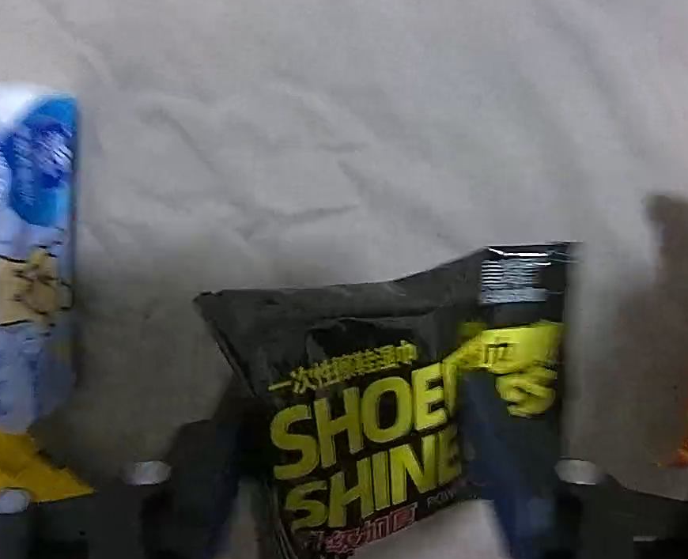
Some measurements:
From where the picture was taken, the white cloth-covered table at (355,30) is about 140mm away.
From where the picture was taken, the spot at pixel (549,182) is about 154mm away.
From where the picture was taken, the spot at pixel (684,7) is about 148mm away.
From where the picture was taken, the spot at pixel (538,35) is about 145mm away.
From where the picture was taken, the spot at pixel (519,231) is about 155mm away.
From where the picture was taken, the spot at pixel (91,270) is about 146mm away.
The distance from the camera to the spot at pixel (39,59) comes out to 129mm.
